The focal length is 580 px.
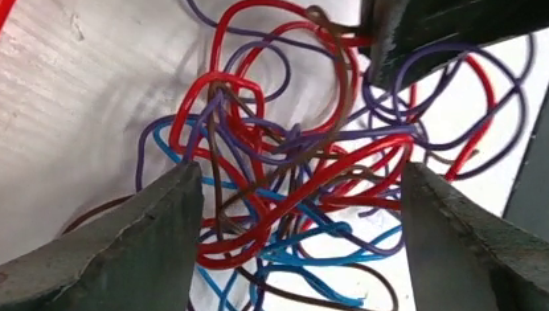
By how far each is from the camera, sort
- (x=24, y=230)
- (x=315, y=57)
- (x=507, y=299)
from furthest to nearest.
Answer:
1. (x=315, y=57)
2. (x=24, y=230)
3. (x=507, y=299)

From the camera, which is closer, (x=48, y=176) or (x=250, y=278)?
(x=48, y=176)

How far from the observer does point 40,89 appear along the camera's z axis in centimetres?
16.1

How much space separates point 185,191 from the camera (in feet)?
0.425

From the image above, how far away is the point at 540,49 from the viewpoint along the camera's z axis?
0.285m

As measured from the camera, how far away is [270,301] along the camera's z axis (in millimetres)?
208

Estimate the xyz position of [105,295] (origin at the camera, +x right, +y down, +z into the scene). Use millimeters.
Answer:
(-23, 19, 82)

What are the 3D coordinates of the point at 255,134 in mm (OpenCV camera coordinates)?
(-6, -7, 186)

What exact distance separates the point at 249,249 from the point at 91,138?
0.188 ft

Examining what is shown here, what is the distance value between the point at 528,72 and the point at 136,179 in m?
0.205

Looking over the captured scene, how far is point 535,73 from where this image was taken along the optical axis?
283mm

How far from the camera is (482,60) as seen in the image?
262 millimetres

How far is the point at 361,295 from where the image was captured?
23.2 centimetres

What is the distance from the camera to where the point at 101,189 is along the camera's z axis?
0.566 ft

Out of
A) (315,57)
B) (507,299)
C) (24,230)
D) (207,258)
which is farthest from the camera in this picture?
(315,57)

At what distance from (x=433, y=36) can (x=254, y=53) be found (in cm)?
6.6

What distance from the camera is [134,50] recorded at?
0.173 m

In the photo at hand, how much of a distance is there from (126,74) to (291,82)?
0.060 metres

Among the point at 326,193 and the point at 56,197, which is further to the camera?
the point at 326,193

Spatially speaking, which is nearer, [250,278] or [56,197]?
[56,197]

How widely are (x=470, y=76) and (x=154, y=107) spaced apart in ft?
0.498

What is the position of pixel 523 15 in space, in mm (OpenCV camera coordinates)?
(62, -35, 136)

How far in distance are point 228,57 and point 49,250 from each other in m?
0.110
